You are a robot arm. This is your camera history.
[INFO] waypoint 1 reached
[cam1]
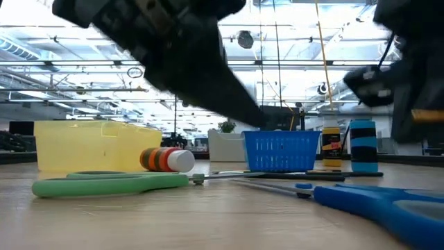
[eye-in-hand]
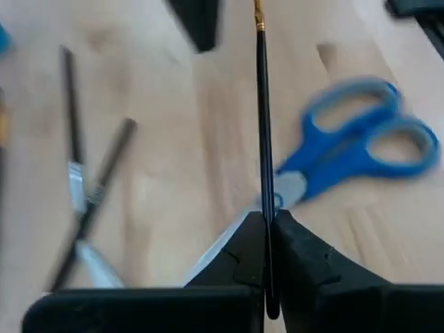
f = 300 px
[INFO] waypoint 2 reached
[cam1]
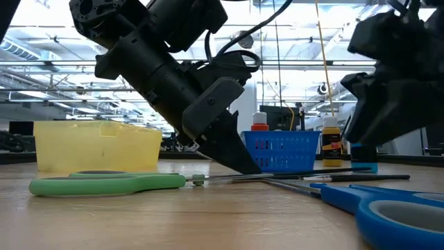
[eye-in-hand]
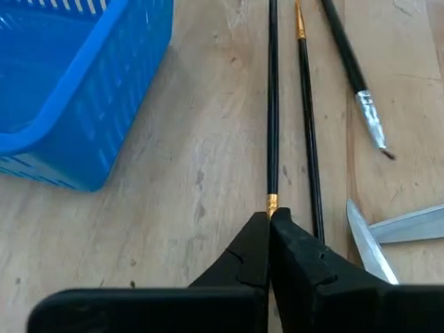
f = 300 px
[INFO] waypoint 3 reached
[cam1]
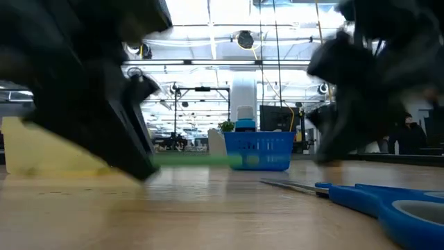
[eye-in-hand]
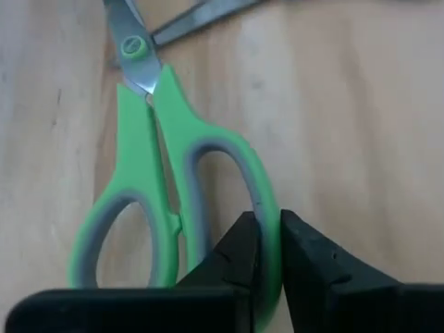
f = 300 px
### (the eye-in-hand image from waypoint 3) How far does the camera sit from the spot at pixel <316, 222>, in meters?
Estimated at 0.121 m.

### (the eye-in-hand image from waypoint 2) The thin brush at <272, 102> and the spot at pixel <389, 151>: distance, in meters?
~0.059 m

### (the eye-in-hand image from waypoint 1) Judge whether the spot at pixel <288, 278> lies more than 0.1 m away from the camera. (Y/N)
N

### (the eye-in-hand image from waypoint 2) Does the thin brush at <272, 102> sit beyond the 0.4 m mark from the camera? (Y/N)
N

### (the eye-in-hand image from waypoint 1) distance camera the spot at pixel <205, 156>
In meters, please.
I'd estimate 0.183 m.

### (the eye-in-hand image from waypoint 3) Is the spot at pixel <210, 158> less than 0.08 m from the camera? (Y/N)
N

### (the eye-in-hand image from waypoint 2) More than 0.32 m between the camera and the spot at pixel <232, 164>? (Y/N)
N

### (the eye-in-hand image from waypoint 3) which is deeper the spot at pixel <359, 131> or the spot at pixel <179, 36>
The spot at pixel <179, 36> lies farther out.

